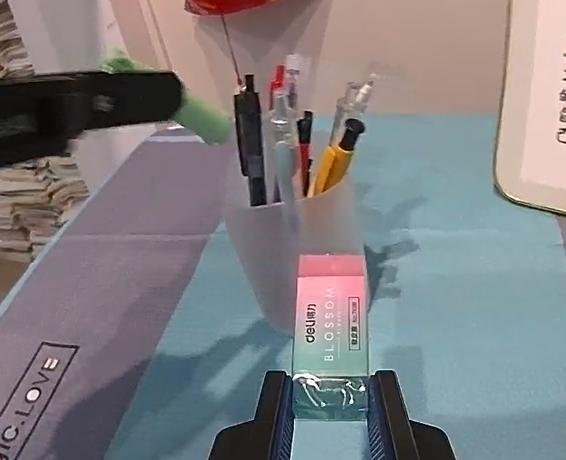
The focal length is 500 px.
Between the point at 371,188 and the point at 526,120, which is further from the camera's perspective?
the point at 371,188

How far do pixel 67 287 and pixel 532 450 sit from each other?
347 mm

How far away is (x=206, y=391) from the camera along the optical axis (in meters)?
0.266

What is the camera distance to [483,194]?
0.345 metres

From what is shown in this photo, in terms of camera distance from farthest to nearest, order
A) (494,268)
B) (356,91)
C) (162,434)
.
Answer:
(494,268) → (162,434) → (356,91)

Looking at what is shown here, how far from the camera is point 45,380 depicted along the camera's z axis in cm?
29.9

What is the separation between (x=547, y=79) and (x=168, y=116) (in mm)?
258

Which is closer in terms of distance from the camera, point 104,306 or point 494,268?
point 494,268

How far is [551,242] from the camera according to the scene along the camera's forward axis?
288 mm

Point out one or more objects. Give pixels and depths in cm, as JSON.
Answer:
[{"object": "pink-to-green eraser", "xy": [328, 343], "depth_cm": 12.4}, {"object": "green pen", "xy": [205, 115], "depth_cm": 18.0}, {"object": "cup", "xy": [294, 238], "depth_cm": 23.5}]

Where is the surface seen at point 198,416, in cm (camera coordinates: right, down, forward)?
(-4.7, 10.1, 25.4)

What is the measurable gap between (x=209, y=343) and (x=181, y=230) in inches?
5.07

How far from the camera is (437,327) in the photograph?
0.263 metres

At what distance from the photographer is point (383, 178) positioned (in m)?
0.390

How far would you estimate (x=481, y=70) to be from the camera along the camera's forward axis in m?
0.600

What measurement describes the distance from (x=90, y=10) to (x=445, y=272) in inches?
25.87

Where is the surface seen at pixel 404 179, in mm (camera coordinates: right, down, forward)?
(95, -40, 381)

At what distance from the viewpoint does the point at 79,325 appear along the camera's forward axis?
0.334 metres
